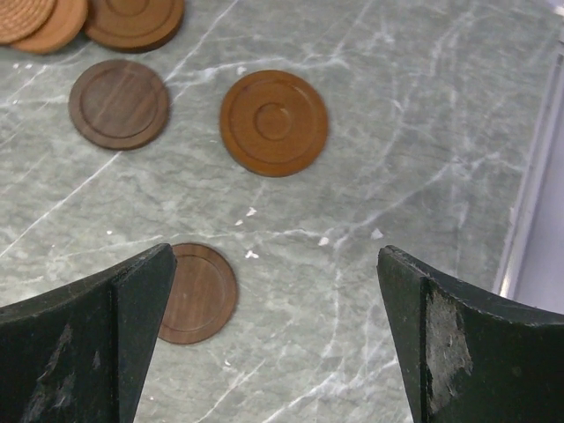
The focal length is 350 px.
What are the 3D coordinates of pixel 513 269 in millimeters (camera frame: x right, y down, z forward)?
(254, 68, 388)

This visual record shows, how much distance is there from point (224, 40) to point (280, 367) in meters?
0.330

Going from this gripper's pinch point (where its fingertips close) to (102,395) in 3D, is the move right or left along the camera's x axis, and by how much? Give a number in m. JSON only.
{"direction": "left", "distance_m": 0.047}

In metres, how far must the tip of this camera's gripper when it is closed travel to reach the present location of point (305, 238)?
0.197

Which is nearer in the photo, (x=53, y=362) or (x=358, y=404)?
(x=53, y=362)

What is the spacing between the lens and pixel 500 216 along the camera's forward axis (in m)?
0.386

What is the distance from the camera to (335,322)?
339 mm

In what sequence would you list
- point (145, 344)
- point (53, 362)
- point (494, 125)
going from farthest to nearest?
point (494, 125) > point (145, 344) > point (53, 362)

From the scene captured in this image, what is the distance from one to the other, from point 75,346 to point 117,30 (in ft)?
1.124

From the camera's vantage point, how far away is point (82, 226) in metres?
0.312

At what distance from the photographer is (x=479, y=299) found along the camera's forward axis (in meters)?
0.084

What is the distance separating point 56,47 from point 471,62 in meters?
0.440

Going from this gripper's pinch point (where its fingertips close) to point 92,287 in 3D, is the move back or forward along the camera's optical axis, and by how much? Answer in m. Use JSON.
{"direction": "back", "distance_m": 0.056}

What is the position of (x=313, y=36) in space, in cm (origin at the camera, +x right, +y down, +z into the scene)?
(2.7, -18.8, 37.5)

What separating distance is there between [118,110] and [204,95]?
0.082m

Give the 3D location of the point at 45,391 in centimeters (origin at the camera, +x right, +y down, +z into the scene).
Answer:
(-5.1, 3.8, 7.2)

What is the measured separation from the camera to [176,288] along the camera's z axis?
314 mm

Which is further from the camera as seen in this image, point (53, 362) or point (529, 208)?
point (529, 208)

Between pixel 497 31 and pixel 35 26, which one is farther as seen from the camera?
pixel 497 31

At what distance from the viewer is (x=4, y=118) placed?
12.31 inches

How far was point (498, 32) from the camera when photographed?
0.419 m

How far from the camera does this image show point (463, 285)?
9.6 centimetres

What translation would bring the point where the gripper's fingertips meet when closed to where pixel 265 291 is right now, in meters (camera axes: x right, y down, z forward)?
(-0.019, 0.062, 0.182)

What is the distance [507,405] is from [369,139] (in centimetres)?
32.8

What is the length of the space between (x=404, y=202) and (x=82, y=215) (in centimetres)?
31.6

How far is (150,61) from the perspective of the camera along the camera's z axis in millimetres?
342

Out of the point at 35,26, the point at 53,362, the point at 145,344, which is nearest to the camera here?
the point at 53,362
